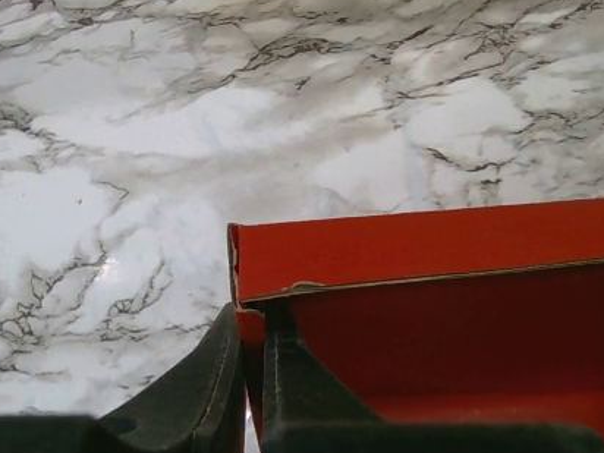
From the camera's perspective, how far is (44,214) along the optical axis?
22.7 cm

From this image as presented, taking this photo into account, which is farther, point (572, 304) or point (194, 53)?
point (194, 53)

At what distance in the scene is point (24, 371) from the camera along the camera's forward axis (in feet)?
0.655

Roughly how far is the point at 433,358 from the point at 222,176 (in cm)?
11.3

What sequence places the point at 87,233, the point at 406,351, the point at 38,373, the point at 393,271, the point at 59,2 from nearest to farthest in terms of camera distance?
1. the point at 393,271
2. the point at 406,351
3. the point at 38,373
4. the point at 87,233
5. the point at 59,2

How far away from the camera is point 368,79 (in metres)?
0.235

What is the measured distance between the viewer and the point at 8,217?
22.8 centimetres

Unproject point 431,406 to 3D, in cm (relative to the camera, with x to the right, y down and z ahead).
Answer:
(3.7, 5.1, 16.2)

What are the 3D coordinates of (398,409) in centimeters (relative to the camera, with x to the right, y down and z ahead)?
(2.7, 5.2, 16.2)

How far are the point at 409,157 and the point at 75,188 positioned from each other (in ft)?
0.436

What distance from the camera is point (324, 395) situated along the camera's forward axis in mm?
87

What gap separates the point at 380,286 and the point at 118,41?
19.5 cm

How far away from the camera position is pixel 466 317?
136mm

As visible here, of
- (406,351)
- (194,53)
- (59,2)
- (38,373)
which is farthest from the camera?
(59,2)

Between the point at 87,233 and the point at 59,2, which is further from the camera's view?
the point at 59,2

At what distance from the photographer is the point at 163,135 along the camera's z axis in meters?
0.236

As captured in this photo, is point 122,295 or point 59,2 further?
point 59,2

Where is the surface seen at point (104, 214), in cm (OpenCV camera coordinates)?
(-7.7, -0.5, 22.3)

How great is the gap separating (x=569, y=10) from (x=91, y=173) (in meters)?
0.205

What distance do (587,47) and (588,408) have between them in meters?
0.142

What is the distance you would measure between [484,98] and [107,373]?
0.567 feet

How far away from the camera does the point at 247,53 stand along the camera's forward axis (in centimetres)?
24.8

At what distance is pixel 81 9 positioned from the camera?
0.895ft
